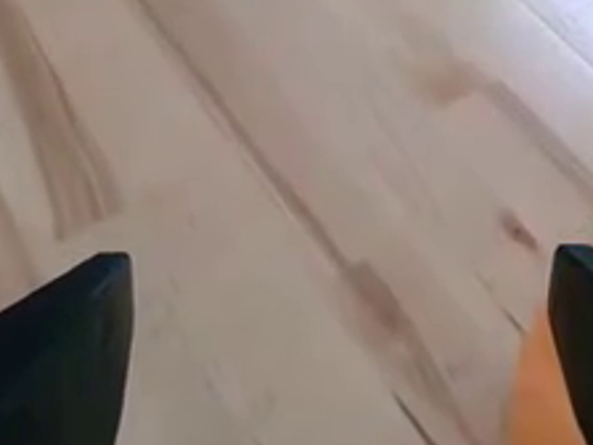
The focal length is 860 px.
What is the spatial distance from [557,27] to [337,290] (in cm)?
18.6

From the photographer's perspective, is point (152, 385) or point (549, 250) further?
point (549, 250)

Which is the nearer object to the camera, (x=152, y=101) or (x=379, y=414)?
(x=379, y=414)

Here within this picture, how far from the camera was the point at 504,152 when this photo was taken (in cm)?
37.1

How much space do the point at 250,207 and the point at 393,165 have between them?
0.06 m

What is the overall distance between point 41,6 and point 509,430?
0.908ft

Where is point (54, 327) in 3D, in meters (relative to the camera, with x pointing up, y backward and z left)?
(-0.010, -0.083, 0.023)

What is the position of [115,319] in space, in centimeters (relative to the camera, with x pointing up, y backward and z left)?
(-1.1, -9.7, 2.0)

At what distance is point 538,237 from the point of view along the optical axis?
0.35 m

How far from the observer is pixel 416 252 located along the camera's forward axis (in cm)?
34.0

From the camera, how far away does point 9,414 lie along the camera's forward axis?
6.9cm

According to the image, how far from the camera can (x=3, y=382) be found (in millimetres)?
72

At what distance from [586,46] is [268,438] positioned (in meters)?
0.24

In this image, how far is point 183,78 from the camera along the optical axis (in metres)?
0.38

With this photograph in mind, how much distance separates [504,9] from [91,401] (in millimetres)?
375

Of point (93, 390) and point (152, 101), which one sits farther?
point (152, 101)

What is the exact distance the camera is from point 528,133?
37.8 cm

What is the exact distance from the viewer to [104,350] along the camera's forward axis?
0.307ft

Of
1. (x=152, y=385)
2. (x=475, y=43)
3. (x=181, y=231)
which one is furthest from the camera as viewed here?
(x=475, y=43)

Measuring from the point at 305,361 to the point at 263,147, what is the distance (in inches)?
3.83

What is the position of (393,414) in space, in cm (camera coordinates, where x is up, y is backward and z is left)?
(-6.5, -30.4, -3.3)

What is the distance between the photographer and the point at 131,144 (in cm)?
35.9

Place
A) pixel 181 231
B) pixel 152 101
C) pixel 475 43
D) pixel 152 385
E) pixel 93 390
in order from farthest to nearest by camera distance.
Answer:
pixel 475 43
pixel 152 101
pixel 181 231
pixel 152 385
pixel 93 390
